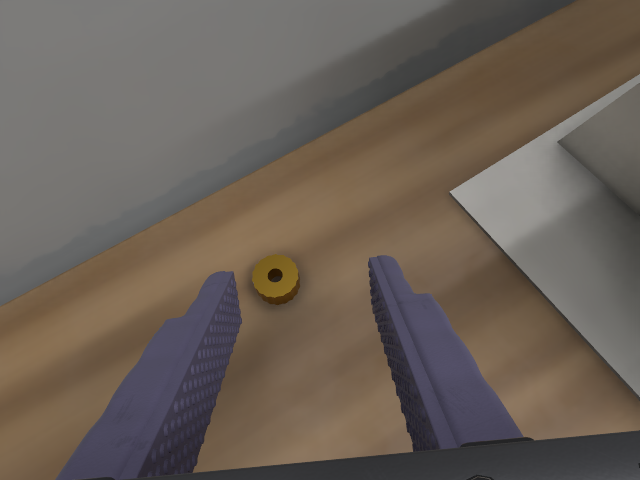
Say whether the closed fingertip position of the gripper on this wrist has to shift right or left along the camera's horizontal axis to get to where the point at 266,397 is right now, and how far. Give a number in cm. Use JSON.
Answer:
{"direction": "left", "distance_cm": 2.2}

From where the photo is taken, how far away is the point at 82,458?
0.10m

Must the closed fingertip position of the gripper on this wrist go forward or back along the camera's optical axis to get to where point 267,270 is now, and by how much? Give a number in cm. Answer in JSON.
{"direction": "forward", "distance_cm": 7.3}

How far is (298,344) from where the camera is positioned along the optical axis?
273mm

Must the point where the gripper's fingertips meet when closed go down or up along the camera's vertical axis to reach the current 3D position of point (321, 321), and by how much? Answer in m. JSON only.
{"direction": "down", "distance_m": 0.025}

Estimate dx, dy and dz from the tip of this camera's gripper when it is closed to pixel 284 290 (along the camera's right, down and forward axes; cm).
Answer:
(-1.3, 0.7, 6.7)

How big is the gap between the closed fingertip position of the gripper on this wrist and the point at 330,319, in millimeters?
77

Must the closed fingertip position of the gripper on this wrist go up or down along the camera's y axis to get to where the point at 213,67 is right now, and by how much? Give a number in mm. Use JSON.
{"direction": "up", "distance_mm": 117}

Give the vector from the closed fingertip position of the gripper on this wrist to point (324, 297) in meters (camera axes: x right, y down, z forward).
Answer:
(0.009, 0.012, 0.078)

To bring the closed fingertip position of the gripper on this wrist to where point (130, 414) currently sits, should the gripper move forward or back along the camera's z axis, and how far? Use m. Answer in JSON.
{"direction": "back", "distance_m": 0.098}

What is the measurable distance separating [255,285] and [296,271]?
25 mm

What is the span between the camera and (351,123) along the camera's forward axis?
341 mm

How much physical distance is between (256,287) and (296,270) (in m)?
0.03

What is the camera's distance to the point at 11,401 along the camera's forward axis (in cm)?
26.7

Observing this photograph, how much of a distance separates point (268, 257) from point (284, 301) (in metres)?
0.03

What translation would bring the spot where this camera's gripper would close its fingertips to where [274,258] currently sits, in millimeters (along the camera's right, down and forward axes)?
(-20, -11, 76)

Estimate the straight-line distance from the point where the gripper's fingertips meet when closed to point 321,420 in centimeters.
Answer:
8.8

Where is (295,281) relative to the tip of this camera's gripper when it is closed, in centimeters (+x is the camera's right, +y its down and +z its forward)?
(-0.7, 0.2, 6.9)

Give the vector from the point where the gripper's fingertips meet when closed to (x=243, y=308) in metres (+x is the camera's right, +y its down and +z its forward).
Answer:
(-0.038, 0.019, 0.077)

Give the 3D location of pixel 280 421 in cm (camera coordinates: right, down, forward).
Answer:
(-2.1, 9.6, 25.5)
